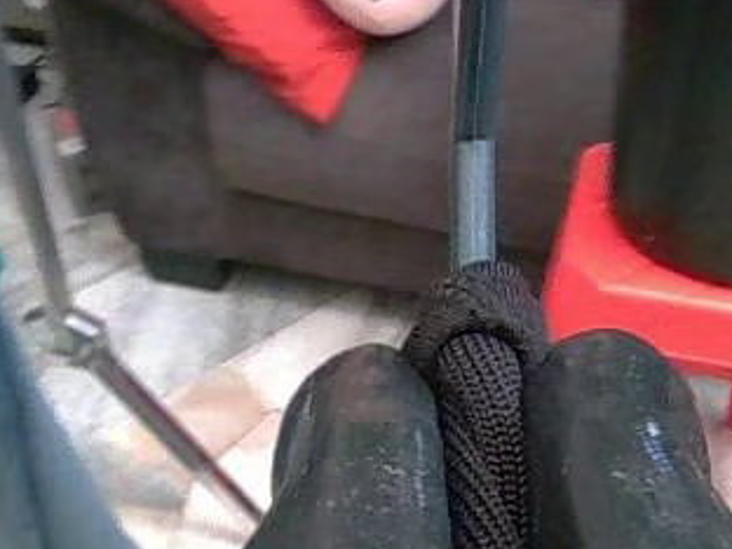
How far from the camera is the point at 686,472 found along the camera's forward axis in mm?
70

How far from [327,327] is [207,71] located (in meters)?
0.371

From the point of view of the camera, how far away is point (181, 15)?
102.8 centimetres

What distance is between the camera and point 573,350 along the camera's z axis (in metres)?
0.089

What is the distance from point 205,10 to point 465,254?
946 mm

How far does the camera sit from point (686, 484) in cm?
6.9

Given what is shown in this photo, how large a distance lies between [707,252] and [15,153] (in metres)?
0.558

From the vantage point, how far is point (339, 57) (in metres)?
1.049

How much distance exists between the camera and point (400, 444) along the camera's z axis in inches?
2.96

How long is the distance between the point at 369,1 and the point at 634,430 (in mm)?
976

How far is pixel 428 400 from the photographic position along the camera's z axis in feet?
0.281

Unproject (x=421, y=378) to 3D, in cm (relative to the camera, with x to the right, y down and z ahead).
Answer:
(0.5, 1.0, 9.1)

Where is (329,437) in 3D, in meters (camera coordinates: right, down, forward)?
(-0.003, 0.013, 0.076)

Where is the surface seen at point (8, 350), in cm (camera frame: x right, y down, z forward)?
(-17.9, 3.8, 47.4)

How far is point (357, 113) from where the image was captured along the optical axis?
107.3 centimetres

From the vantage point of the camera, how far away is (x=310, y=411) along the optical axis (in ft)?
0.276

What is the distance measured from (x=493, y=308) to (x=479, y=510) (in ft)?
0.083

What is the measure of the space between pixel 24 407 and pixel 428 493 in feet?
1.562
